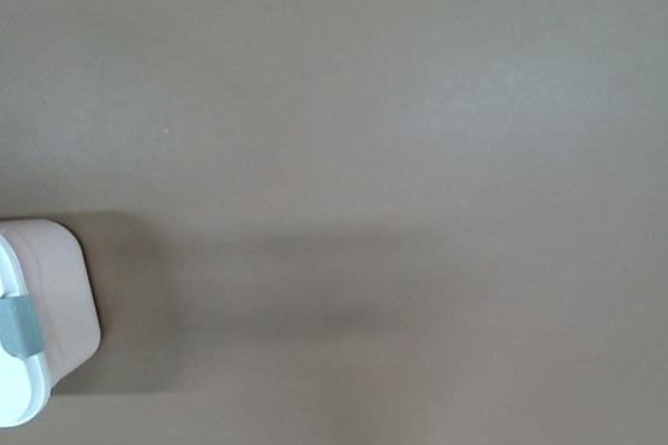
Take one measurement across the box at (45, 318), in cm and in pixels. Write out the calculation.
Actual size ≈ 22.2 cm
Opposite edges: (45, 220), (45, 405)
Apparent size = 405 - 220 = 185 px
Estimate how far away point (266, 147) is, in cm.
56.3
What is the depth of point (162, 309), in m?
0.633
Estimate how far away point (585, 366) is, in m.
0.600
